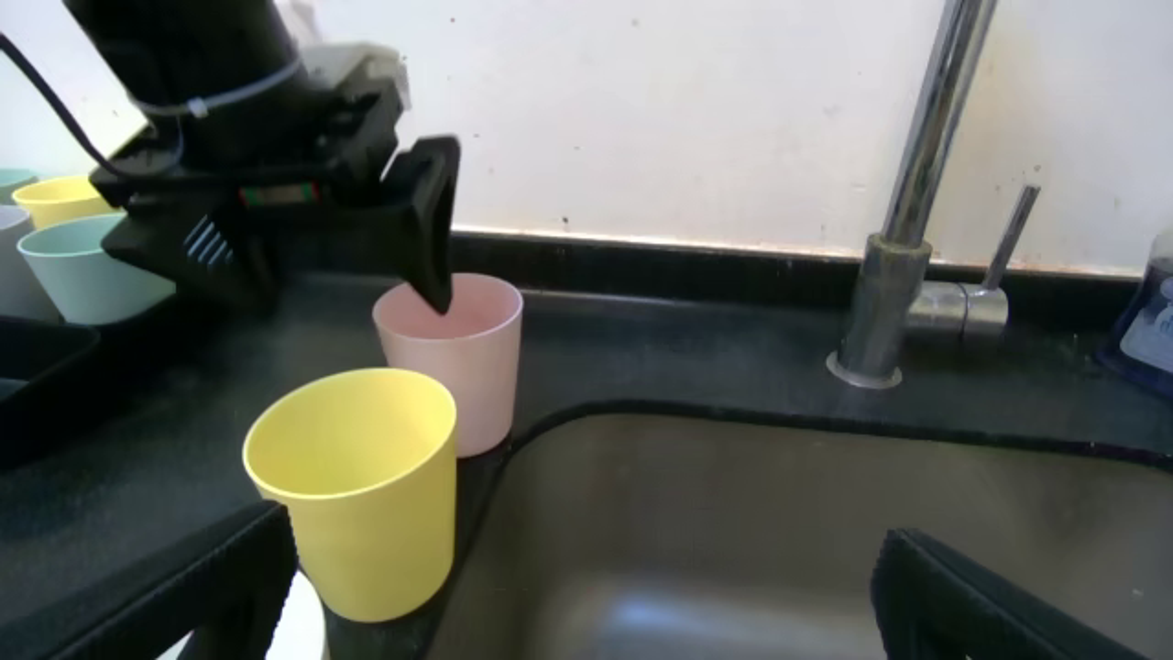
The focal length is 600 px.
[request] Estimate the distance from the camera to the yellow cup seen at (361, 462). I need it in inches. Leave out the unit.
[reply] 10.5
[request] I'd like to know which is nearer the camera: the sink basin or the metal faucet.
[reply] sink basin
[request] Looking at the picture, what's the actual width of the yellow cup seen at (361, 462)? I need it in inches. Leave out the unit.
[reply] 2.7
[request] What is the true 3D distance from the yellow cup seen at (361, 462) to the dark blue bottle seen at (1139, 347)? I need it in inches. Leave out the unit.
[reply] 19.6
